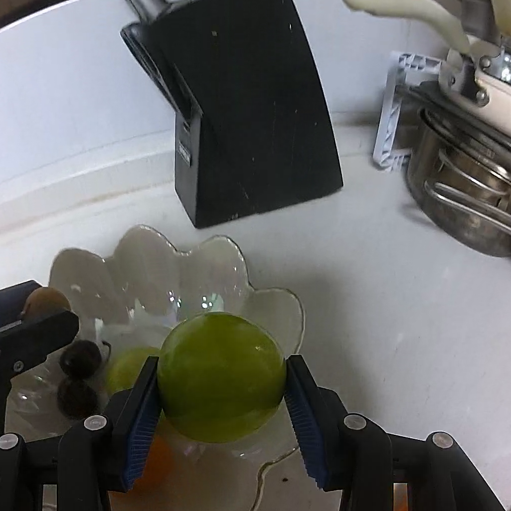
Determine whether the green apple seen at x=220, y=367 is narrower than 0.02m.
Answer:
No.
Let me know the depth of the green apple seen at x=220, y=367.
Answer:
I'd say 0.097m.
Please give distance of the green apple seen at x=220, y=367 from the bowl seen at x=128, y=297.
Answer:
Somewhere around 0.141m.
Where along the depth axis is the black knife block seen at x=253, y=146, counting from the camera?
Answer:
Its depth is about 0.247m.
